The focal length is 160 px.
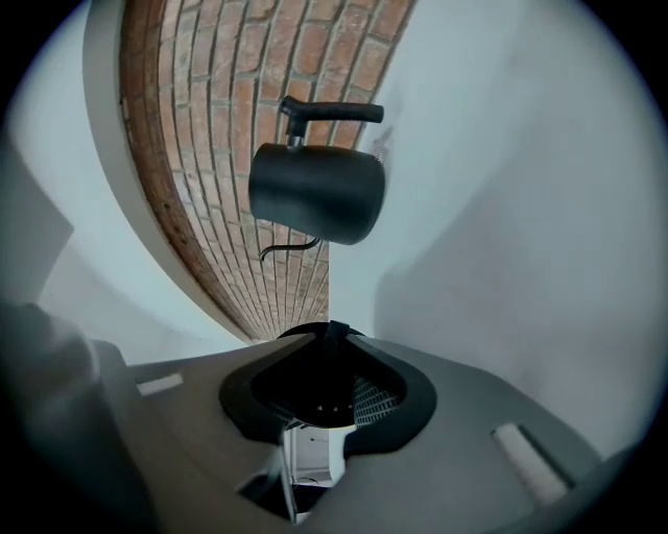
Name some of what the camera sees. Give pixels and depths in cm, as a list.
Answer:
- teapot (319, 192): 15.3 cm

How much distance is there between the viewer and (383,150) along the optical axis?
181mm

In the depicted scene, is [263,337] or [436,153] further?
[263,337]

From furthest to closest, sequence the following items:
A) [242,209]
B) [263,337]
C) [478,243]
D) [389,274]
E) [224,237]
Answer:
[263,337], [224,237], [242,209], [389,274], [478,243]

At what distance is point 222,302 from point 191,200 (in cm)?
93.3

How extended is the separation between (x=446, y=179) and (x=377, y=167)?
0.093 meters

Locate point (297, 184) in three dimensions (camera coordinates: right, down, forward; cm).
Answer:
(-3.6, -8.0, 15.0)

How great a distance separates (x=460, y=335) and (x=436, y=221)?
7.1 centimetres

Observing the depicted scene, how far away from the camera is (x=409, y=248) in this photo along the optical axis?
0.382ft

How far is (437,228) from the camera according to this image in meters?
0.091

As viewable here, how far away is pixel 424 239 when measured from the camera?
0.102m

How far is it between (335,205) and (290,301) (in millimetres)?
921

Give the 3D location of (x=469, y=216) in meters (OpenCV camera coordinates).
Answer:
(0.074, -0.025, 0.068)

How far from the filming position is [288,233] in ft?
1.700

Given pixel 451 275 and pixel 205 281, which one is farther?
pixel 205 281

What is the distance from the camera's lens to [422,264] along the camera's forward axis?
0.333 ft

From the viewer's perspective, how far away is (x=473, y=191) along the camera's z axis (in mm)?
65

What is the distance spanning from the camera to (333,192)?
15.3 centimetres
